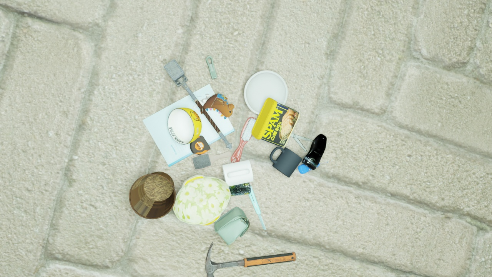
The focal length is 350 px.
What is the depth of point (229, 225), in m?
1.121
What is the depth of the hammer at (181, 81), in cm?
111.3
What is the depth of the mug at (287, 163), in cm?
118.7
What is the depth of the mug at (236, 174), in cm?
115.4
